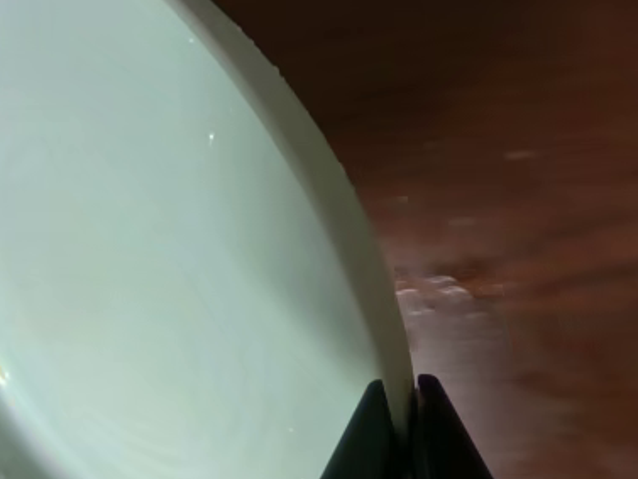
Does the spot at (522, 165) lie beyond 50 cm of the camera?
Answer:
No
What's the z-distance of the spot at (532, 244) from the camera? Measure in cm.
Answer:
25.1
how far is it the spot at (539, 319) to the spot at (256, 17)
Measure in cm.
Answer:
20.1
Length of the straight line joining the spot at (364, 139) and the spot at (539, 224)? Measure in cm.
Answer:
9.3
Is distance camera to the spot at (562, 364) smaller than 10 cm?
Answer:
No
